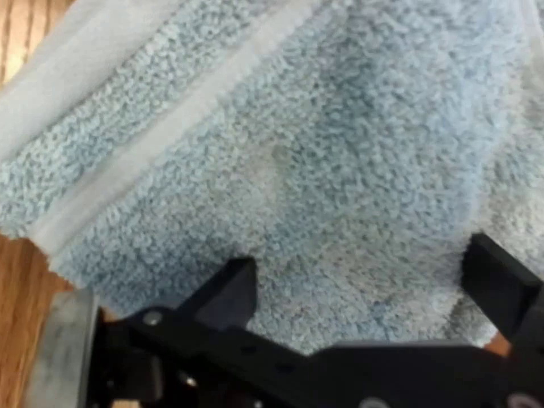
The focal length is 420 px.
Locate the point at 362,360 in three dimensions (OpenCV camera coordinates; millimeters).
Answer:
(18, 32, 84)

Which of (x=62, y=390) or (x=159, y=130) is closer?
(x=62, y=390)

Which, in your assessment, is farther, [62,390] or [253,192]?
[253,192]

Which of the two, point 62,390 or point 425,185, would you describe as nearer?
point 62,390

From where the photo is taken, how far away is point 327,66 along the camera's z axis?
4.81 inches

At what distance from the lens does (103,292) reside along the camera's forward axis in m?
0.134

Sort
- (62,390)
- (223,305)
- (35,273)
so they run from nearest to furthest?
(62,390)
(223,305)
(35,273)

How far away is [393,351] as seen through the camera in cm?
8.6

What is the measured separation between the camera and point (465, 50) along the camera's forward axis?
0.124 meters

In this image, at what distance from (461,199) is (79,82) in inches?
4.78

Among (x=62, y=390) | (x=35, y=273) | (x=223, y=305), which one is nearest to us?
(x=62, y=390)

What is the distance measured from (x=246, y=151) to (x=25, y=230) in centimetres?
6.9

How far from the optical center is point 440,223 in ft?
0.445

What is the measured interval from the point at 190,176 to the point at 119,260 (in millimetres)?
35

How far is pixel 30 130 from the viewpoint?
11.9 cm

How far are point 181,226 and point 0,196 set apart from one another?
5.1 centimetres

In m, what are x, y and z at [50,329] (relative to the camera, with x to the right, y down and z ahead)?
(-0.052, 0.029, 0.098)

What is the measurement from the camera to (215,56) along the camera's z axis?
0.119 meters

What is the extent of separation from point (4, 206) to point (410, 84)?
0.404 ft

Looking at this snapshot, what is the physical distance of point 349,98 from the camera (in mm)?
124

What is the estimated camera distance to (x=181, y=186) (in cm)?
12.6

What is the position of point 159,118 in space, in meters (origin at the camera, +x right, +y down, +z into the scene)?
(-0.033, -0.025, 0.122)

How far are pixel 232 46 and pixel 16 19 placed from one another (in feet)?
0.185
